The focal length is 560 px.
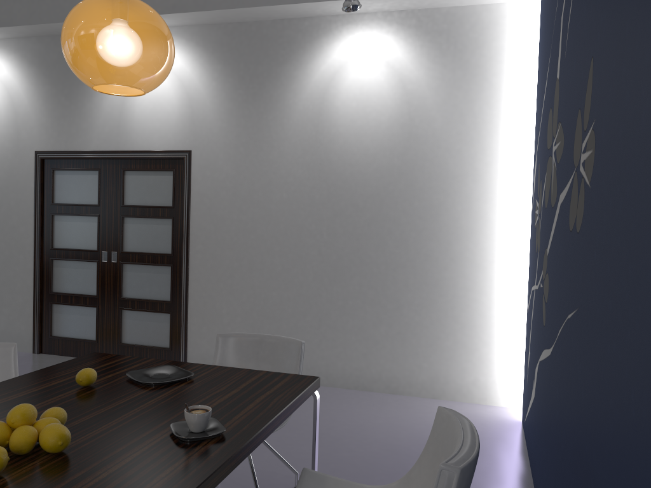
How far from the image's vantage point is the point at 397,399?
4.61m

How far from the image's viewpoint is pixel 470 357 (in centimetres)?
457

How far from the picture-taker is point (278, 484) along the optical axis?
3070mm

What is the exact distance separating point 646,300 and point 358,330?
12.4ft

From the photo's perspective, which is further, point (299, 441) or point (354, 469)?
point (299, 441)

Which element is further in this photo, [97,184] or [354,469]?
[97,184]

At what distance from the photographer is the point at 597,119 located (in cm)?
172

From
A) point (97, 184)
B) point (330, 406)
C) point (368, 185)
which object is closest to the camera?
point (330, 406)

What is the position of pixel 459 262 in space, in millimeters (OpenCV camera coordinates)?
(1091, 152, 4576)

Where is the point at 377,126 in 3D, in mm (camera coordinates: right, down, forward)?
(440, -983, 4727)

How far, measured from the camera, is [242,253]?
5.10 meters

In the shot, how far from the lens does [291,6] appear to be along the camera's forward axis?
183 inches

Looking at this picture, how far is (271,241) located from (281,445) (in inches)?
76.1

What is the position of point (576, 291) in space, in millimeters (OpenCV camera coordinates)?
(882, 169, 1982)

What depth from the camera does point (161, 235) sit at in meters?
5.37

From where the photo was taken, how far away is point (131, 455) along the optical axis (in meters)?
1.54

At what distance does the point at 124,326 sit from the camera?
18.1ft

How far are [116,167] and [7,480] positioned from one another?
4473 mm

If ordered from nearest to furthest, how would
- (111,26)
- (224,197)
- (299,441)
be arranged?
(111,26) < (299,441) < (224,197)

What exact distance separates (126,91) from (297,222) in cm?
299

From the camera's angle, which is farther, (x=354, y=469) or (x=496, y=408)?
(x=496, y=408)

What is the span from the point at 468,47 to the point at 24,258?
473cm

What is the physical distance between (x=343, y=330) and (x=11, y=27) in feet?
14.0
